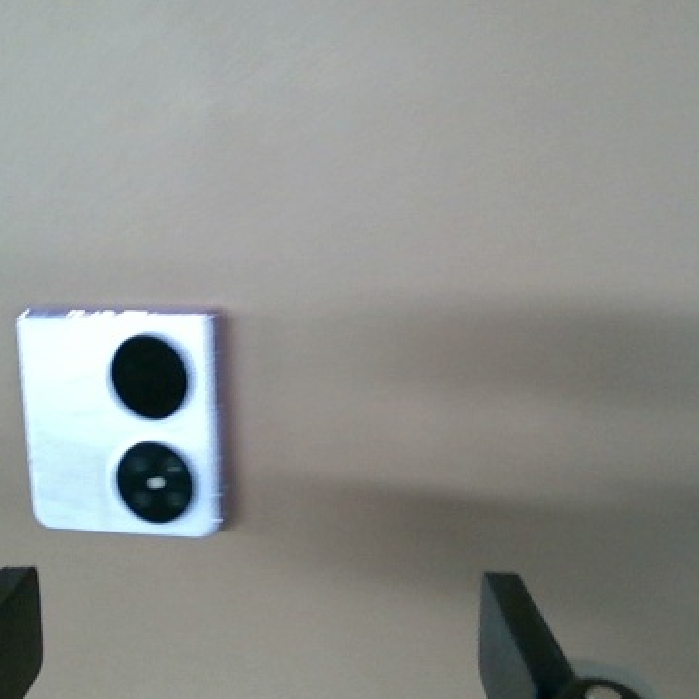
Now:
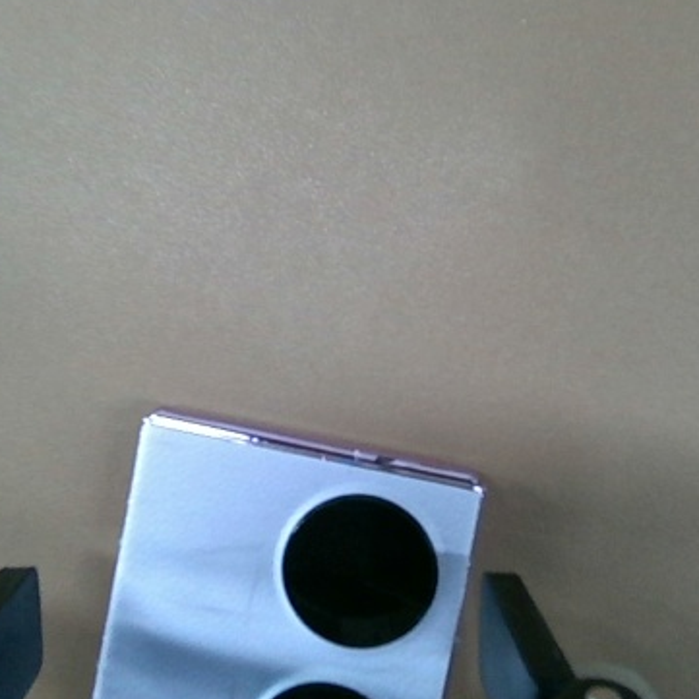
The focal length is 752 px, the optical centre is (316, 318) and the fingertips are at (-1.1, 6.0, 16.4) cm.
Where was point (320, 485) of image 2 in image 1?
[119, 333]
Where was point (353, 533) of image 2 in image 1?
[144, 355]
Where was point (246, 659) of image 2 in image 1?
[103, 437]
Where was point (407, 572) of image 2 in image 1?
[176, 371]
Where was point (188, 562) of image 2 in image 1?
[61, 390]
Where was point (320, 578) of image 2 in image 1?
[132, 383]
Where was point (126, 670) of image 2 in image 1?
[44, 456]
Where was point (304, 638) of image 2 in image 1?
[130, 419]
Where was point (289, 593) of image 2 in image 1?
[117, 395]
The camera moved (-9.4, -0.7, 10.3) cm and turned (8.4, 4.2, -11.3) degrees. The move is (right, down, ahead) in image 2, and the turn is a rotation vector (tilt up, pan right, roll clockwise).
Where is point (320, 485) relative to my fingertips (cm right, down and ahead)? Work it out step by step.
Match in image 1: (119, 333)
Lens distortion: small
Corrected for the turn = (119, 333) rotated by (-8.4, -4.2, 11.3) degrees = (47, 399)
Disparity in x = 47 − 320 = -273 px
Pixels from centre = 47 − 316 = -269 px
Depth = (focal length × move right − pixels from centre × move ahead) ÷ disparity = (752 × (-9.4) − (-269) × 10.3) ÷ (-273) = (-7068.8 − (-2770.7)) ÷ (-273) = -4298.1 ÷ (-273) = 15.7 cm
Right of the camera = (x − centre x) × depth ÷ focal length = (320 − 316) × 15.7 ÷ 752 = 0.1 cm
Down from the camera = (y − centre y) × depth ÷ focal length = (485 − 318) × 15.7 ÷ 752 = 3.5 cm
From the fingertips = (right, down, depth) − fingertips = (0.1, 3.5, 15.7) − (-1.1, 6.0, 16.4) = (1.2, -2.5, -0.7) cm
Between the fingers? no
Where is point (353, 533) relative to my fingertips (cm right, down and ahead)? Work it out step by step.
Match in image 1: (144, 355)
Lens distortion: small
Corrected for the turn = (144, 355) rotated by (-8.4, -4.2, 11.3) degrees = (67, 427)
Disparity in x = 67 − 353 = -286 px
Pixels from centre = 67 − 316 = -249 px
Depth = (focal length × move right − pixels from centre × move ahead) ÷ disparity = (752 × (-9.4) − (-249) × 10.3) ÷ (-286) = (-7068.8 − (-2564.7)) ÷ (-286) = -4504.1 ÷ (-286) = 15.7 cm
Right of the camera = (x − centre x) × depth ÷ focal length = (353 − 316) × 15.7 ÷ 752 = 0.8 cm
Down from the camera = (y − centre y) × depth ÷ focal length = (533 − 318) × 15.7 ÷ 752 = 4.5 cm
From the fingertips = (right, down, depth) − fingertips = (0.8, 4.5, 15.7) − (-1.1, 6.0, 16.4) = (1.9, -1.5, -0.7) cm
Between the fingers? maybe
